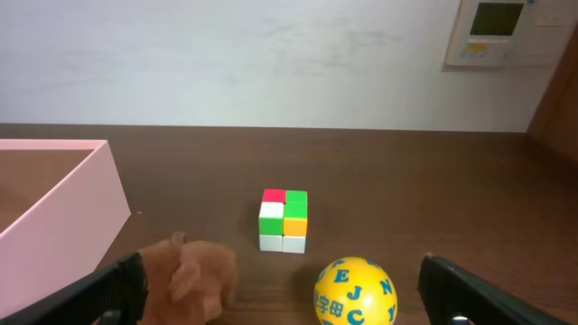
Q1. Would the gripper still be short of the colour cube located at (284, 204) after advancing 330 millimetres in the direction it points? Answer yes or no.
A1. no

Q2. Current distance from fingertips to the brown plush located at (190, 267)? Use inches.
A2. 6 inches

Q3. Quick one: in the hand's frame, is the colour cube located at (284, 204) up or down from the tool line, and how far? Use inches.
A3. down 4 inches

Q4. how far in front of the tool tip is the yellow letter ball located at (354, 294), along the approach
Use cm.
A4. 8 centimetres

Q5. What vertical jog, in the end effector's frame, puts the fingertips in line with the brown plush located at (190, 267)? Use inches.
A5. down 4 inches

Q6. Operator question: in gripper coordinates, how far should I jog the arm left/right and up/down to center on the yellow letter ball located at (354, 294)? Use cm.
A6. right 5 centimetres, down 10 centimetres

